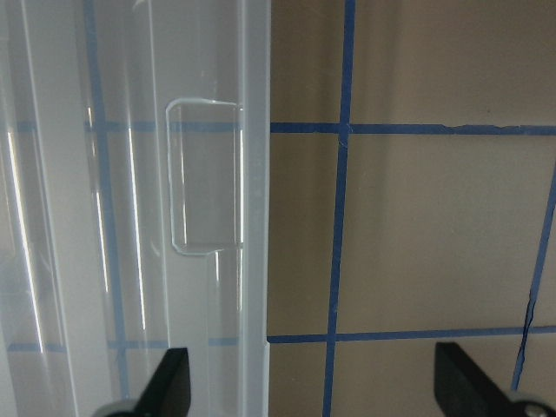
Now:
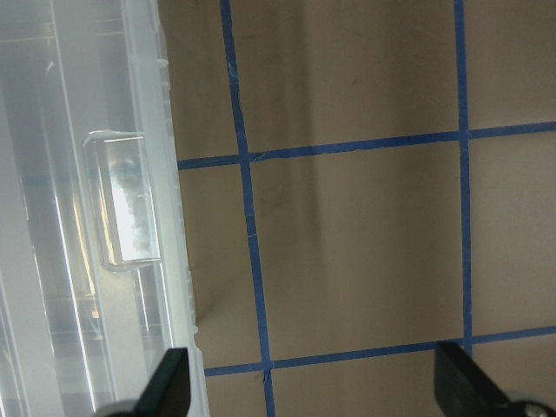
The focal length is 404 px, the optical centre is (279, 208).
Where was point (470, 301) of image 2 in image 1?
[337, 299]
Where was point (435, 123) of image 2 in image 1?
[314, 112]
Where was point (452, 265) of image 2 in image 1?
[321, 262]
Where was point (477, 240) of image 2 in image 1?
[349, 239]
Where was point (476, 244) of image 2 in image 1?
[347, 243]
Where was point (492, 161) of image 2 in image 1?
[371, 159]
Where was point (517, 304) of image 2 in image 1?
[384, 306]
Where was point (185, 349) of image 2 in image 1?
on the gripper
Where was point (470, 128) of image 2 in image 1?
[351, 121]
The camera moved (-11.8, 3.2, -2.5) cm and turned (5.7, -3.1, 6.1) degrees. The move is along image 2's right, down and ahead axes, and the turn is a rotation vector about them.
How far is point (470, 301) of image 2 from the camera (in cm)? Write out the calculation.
Same point in image 1: (337, 299)
Lens distortion: small
With the camera's turn undone = (337, 299) rotated by (-5.7, 3.1, -6.1) degrees = (373, 335)
Disparity in x = 373 - 470 = -97 px
Pixels from centre = 373 - 279 = 94 px
Depth = (focal length * move right - pixels from centre * move ahead) / disparity = (404 * (-11.8) - 94 * (-2.5)) / (-97) = (-4767.2 - (-235)) / (-97) = -4532.2 / (-97) = 46.7 cm
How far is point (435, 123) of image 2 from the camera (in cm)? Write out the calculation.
Same point in image 1: (314, 112)
Lens distortion: small
With the camera's turn undone = (314, 112) rotated by (-5.7, 3.1, -6.1) degrees = (327, 149)
Disparity in x = 327 - 435 = -108 px
Pixels from centre = 327 - 279 = 48 px
Depth = (focal length * move right - pixels from centre * move ahead) / disparity = (404 * (-11.8) - 48 * (-2.5)) / (-108) = (-4767.2 - (-120)) / (-108) = -4647.2 / (-108) = 43.0 cm
